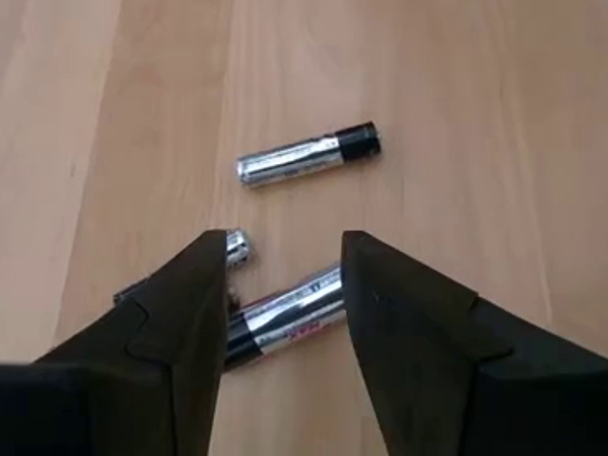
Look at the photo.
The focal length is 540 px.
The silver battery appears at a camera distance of 14.1 centimeters.
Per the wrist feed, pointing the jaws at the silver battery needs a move down.
